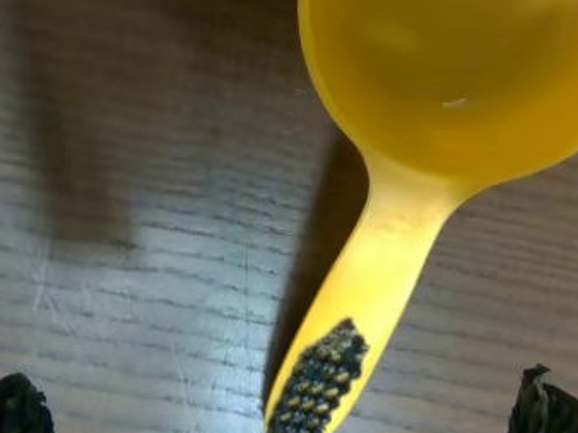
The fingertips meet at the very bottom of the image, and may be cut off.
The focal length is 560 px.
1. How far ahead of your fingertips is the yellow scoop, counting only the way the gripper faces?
Approx. 5.4 cm.
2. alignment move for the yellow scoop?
Jog 4.6 cm right and 5.8 cm up.
